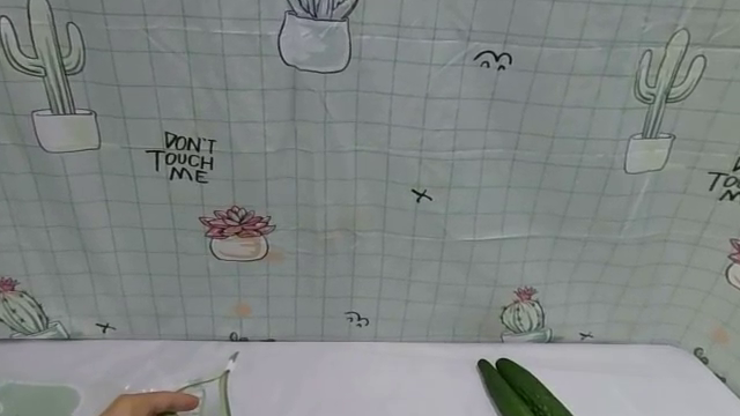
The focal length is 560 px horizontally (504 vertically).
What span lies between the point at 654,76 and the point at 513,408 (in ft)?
1.35

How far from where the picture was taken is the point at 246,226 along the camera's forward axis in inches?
24.41

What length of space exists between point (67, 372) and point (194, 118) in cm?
36.5

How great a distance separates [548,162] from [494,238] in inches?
4.51

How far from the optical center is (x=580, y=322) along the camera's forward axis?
0.77 meters

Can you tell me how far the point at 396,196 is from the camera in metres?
0.63

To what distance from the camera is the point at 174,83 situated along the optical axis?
524 millimetres

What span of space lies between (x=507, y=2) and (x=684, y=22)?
18.2 cm

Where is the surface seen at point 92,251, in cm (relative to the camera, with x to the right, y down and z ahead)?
(-31.0, 5.4, 60.8)

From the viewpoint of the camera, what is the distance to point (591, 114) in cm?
59.6

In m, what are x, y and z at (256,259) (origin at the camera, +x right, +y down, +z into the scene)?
(-0.133, 0.066, 0.648)

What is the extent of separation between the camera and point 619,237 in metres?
0.69

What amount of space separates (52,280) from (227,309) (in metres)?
0.20

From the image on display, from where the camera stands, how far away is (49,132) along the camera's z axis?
0.53 m

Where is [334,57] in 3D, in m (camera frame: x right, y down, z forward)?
(-0.035, -0.162, 0.543)

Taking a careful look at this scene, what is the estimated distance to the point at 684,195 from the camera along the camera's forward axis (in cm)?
67.3

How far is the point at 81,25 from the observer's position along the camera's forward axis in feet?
1.59
